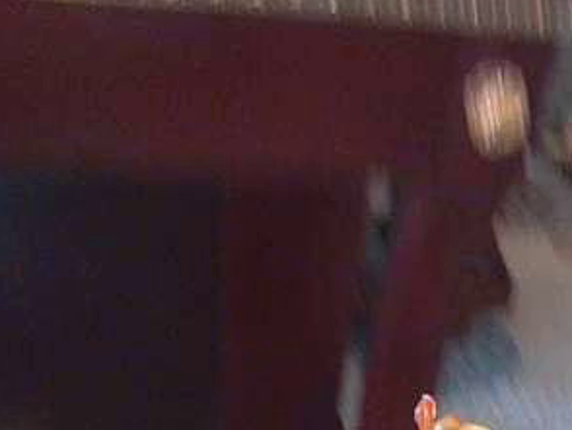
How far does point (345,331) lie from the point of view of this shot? It's about 1030 millimeters away.
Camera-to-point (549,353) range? It's 1485 millimeters away.
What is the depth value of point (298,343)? It's roughly 1041 millimeters from the lens.
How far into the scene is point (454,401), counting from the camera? Roughly 1328 millimeters.
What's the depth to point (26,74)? It's roughly 440 millimeters from the lens.
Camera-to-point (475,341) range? 1513 millimeters from the camera.
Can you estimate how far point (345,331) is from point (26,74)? roughly 672 millimeters
